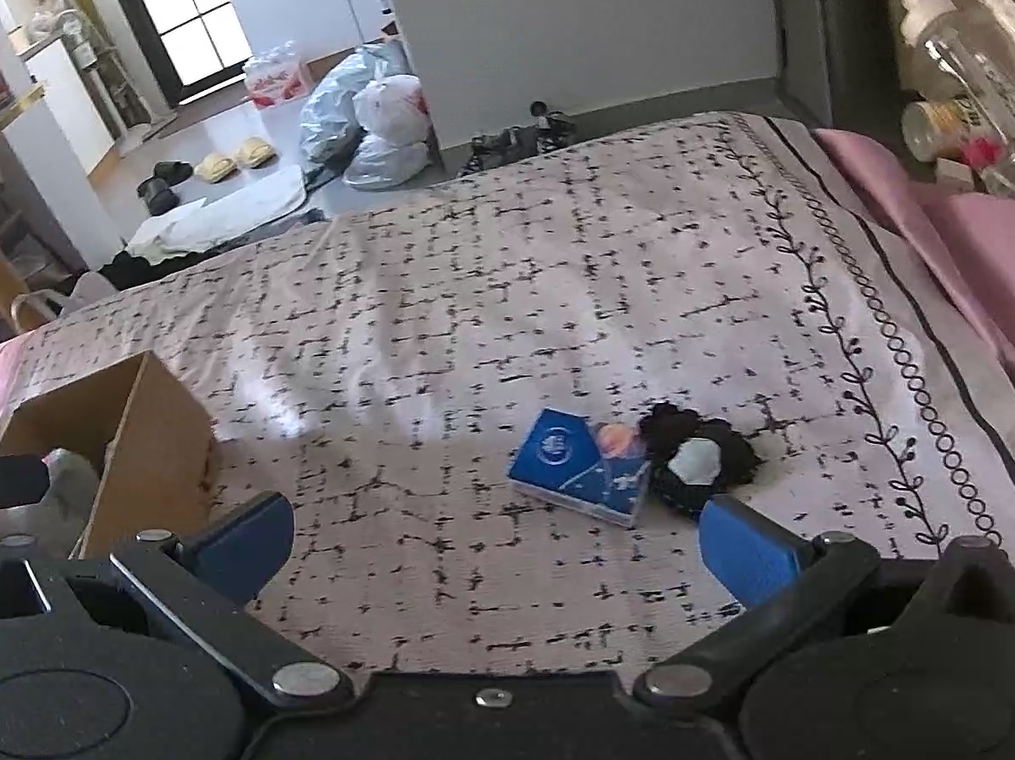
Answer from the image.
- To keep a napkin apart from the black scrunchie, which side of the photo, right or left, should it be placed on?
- left
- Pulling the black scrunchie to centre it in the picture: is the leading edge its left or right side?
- left
